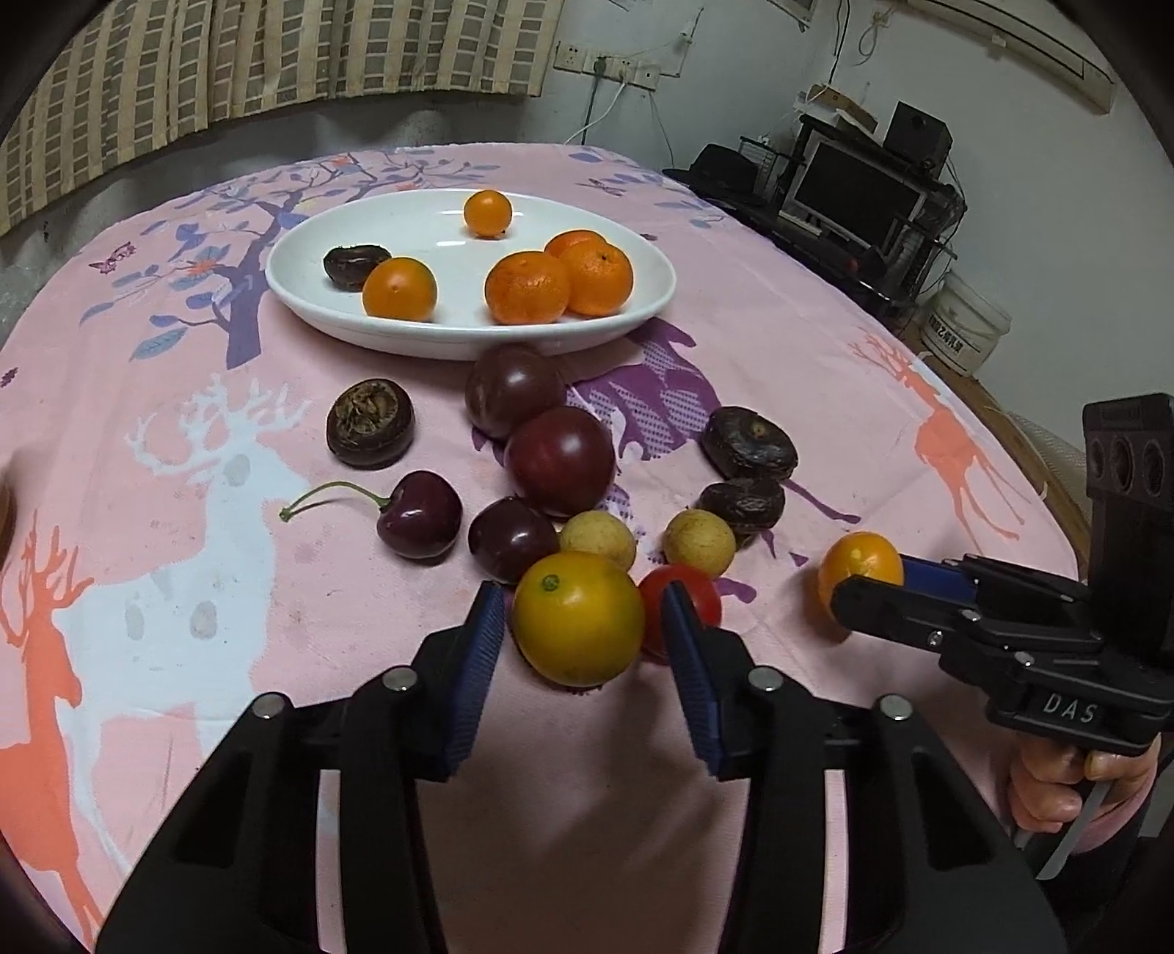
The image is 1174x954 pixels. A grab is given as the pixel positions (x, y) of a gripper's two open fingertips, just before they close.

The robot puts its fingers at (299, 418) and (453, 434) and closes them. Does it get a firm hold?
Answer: Yes

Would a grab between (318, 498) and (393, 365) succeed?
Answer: No

